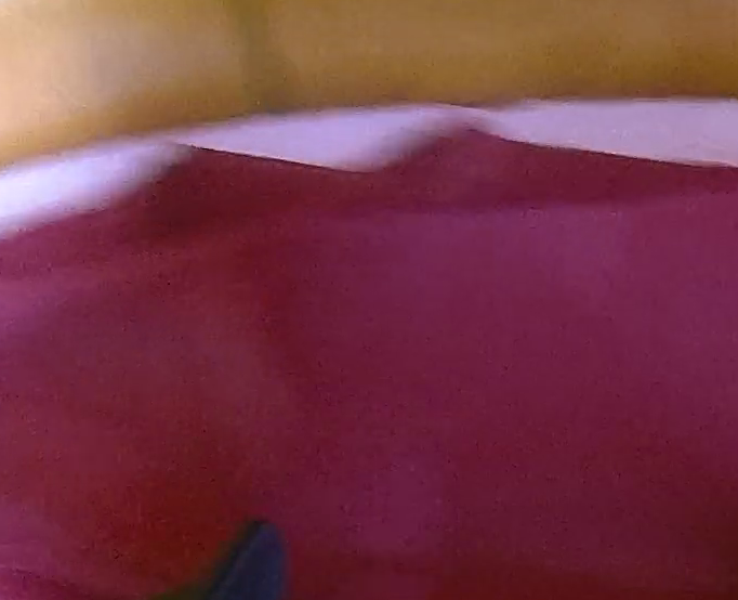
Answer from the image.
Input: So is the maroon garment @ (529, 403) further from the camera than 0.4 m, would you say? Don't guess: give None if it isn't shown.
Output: no
